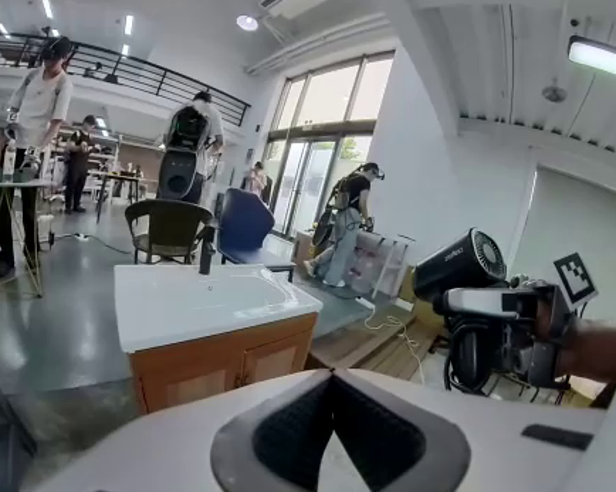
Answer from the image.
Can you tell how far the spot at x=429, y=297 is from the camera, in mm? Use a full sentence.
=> The spot at x=429, y=297 is at a depth of 254 mm.
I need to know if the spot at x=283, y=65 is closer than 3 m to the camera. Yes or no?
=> No.
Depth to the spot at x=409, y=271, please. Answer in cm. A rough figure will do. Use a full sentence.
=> The distance from the camera to the spot at x=409, y=271 is 270 cm.
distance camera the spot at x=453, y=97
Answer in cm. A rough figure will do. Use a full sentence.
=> In this image, the depth of the spot at x=453, y=97 is roughly 183 cm.
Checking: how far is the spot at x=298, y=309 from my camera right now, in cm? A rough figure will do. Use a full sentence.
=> The z-distance from the camera to the spot at x=298, y=309 is 69 cm.
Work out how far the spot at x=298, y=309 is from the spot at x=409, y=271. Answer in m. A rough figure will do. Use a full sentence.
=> The spot at x=409, y=271 lies at a distance from the spot at x=298, y=309 of about 2.45 m.
